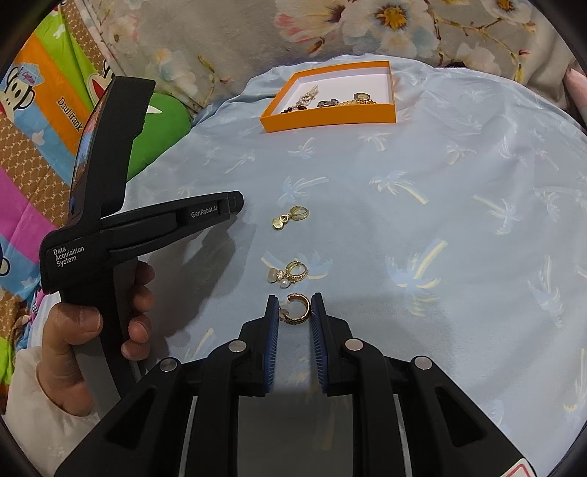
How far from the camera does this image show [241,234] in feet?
0.622

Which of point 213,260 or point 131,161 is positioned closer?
point 213,260

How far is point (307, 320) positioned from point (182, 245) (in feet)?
0.492

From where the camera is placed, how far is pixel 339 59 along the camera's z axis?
1.164ft

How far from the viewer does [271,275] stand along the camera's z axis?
0.151 m

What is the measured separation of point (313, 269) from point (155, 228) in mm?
98

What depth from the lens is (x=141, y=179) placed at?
425 mm

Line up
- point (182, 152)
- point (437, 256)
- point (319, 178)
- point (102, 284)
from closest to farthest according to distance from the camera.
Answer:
point (102, 284) < point (437, 256) < point (319, 178) < point (182, 152)

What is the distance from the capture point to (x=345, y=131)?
263mm

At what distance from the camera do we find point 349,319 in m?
0.118

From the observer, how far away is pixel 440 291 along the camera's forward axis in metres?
0.110

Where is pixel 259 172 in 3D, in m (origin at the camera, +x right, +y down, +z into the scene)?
(-0.041, -0.086, 0.252)

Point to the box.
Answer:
(330, 117)

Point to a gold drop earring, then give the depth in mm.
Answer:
(291,217), 185 mm

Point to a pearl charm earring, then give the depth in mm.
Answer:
(289, 273), 150 mm

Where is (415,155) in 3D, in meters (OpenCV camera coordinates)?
(0.122, -0.093, 0.195)

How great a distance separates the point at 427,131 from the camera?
0.215 metres

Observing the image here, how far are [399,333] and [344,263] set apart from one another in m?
0.057

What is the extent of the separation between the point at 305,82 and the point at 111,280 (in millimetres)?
508

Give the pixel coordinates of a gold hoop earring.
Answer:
(298, 310)

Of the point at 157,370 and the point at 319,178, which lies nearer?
the point at 157,370
